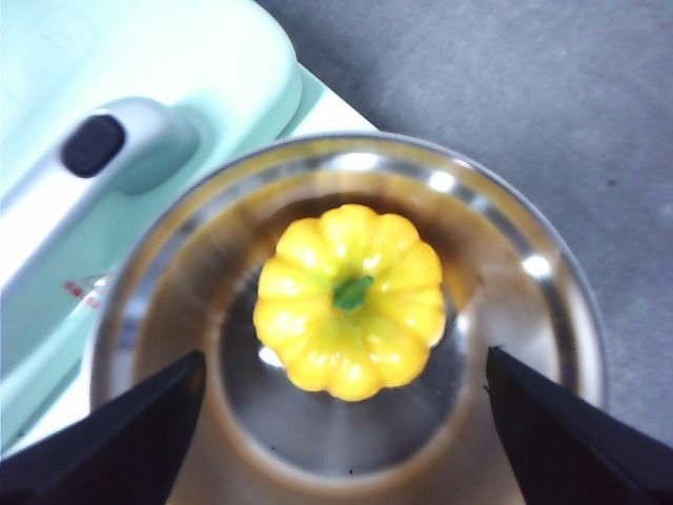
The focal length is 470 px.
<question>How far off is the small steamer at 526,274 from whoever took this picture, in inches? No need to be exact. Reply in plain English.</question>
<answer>From where the picture was taken, the small steamer at 526,274 is about 6 inches away.</answer>
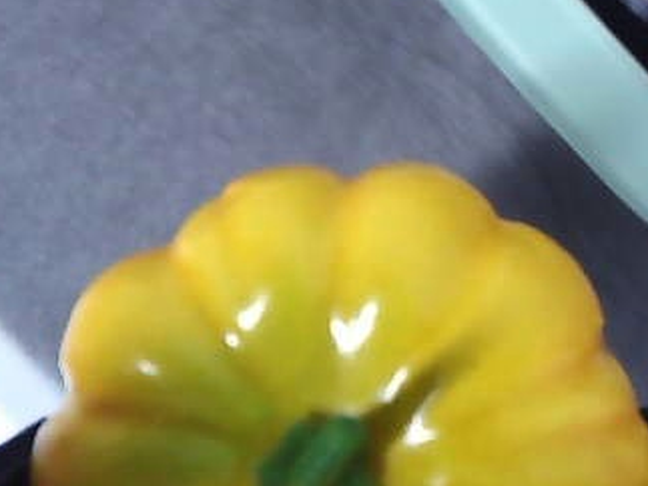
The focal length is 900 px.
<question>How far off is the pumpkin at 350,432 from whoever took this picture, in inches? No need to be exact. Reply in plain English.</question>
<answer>From where the picture was taken, the pumpkin at 350,432 is about 4 inches away.</answer>
